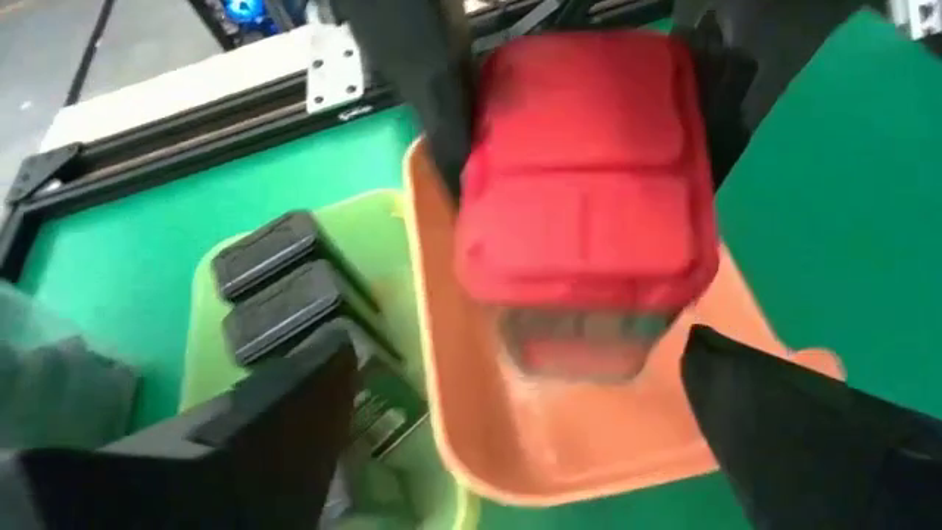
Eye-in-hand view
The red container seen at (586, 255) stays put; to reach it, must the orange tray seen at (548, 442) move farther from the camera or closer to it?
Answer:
closer
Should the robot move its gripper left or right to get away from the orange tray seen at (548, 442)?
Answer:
left
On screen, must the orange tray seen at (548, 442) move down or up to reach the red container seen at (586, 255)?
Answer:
up
